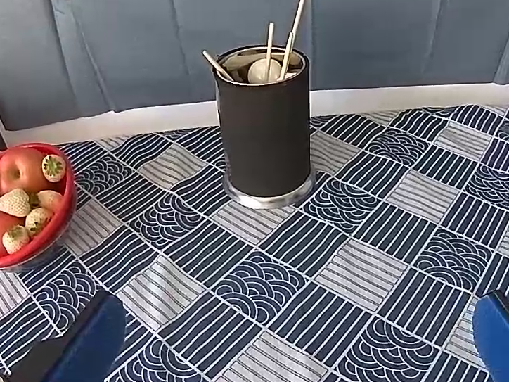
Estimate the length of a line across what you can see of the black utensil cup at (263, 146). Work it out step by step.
Real size ≈ 19.6 cm
Edge pixels: (260, 45), (266, 208)
Size in pixels = √((266 - 260)² + (208 - 45)²) = 163 px
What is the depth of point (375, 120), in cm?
65.9
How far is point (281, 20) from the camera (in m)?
0.621
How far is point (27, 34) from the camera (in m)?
0.575
